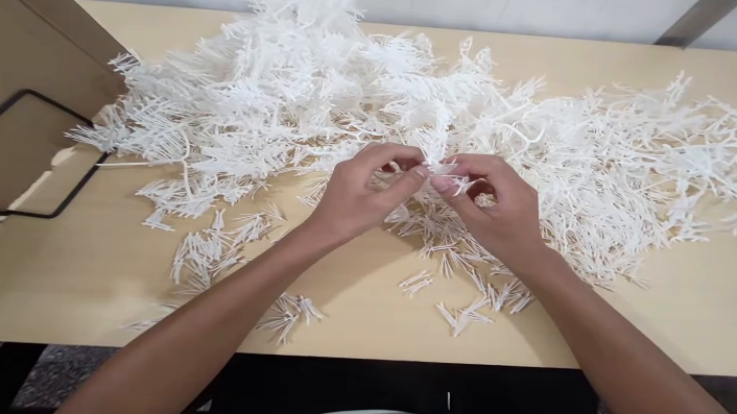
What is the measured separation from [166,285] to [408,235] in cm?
24.2

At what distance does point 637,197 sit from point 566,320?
0.718 ft

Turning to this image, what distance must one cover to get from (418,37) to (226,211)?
33.5 cm

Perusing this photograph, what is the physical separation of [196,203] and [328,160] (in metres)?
0.148

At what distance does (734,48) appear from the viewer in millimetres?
461

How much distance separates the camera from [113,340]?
34.1cm

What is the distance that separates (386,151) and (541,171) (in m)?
0.223

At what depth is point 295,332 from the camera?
1.086 ft

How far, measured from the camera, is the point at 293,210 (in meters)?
0.375

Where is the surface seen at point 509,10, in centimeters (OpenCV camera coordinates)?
(22.6, -41.9, 46.0)

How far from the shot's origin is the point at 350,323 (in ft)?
1.084

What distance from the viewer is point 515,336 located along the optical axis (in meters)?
0.322

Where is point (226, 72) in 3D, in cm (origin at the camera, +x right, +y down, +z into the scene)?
(-14.9, -19.0, 34.0)

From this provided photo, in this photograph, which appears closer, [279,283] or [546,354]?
[279,283]

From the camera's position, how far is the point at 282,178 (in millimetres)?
387

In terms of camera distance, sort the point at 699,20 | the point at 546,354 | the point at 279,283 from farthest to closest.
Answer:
the point at 699,20 → the point at 546,354 → the point at 279,283

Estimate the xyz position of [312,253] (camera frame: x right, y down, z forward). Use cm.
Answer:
(-4.3, 4.6, 27.6)

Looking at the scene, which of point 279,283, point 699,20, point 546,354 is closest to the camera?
point 279,283

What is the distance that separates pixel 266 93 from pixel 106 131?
20.6cm

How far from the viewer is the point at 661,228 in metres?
0.352

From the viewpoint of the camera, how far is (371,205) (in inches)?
10.37

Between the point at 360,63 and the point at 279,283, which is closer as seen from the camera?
the point at 279,283
